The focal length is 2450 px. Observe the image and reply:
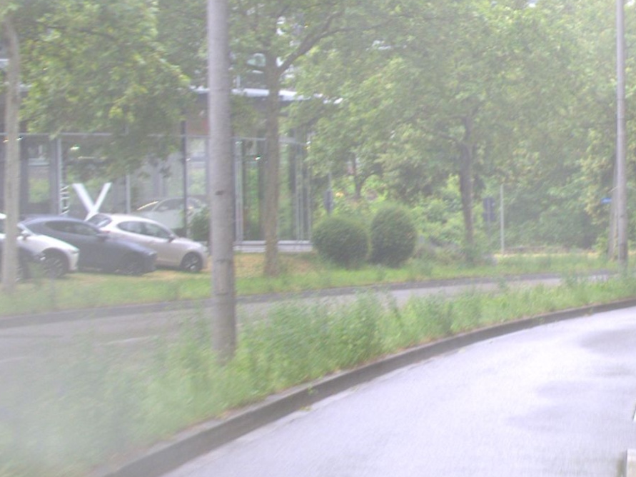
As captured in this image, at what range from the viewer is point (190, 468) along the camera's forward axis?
15.7 meters

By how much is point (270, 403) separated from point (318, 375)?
2.77 meters

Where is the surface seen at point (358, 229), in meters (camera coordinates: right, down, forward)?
(1.29, -0.27, 77.07)

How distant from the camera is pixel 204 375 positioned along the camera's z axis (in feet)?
62.5

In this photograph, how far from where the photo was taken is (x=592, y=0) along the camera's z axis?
74617mm

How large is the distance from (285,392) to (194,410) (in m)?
2.82

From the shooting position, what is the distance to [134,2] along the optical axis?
153 ft

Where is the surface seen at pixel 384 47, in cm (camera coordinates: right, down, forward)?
(168, -481, 6197)

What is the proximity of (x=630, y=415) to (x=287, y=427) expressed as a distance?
3.19 meters

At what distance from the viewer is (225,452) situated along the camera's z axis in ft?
55.9

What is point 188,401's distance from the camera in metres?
18.2

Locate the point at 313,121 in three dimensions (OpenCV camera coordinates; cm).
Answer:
(-13, -348, 7370)

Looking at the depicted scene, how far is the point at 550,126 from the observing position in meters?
76.9

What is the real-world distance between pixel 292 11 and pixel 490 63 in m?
10.9

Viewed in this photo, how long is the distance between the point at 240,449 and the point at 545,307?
22.9 meters

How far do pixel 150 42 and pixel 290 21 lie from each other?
30.1ft

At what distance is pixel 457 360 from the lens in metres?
28.6

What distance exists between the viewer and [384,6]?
2180 inches
